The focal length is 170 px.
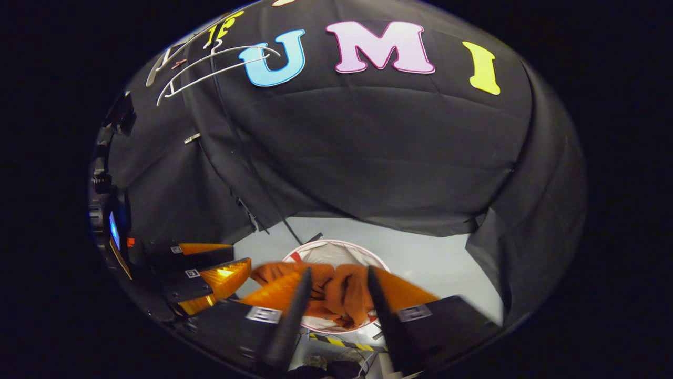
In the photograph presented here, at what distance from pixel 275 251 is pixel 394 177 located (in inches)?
38.93

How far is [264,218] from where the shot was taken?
1112 mm

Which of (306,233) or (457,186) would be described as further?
(306,233)

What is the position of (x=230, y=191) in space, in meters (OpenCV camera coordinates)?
(-0.767, -0.018, 1.020)

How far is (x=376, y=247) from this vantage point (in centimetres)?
102.9

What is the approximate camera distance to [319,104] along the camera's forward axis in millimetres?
523

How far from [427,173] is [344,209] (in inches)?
20.14

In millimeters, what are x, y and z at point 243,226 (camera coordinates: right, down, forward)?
(-766, 297, 1184)

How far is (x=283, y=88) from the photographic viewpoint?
48.8 cm

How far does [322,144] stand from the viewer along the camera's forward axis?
2.163 ft

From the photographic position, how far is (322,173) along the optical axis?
78.3 cm

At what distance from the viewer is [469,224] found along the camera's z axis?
2.932ft

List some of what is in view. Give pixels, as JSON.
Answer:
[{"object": "clothes", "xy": [344, 295]}, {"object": "laundry hamper", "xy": [336, 247]}]

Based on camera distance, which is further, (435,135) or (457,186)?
(457,186)

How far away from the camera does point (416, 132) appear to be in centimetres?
52.7

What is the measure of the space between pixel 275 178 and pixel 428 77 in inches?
36.58

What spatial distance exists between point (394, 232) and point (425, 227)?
0.220m

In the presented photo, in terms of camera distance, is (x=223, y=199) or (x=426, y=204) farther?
(x=223, y=199)
